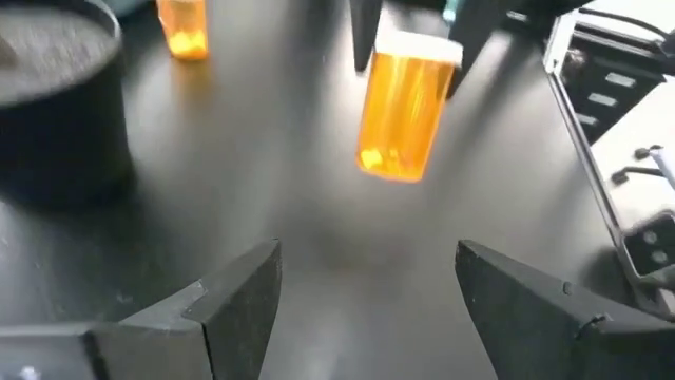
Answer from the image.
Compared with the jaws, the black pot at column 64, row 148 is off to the left.
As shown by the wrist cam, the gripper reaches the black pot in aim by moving up.
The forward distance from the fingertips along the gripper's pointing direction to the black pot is 8 centimeters.
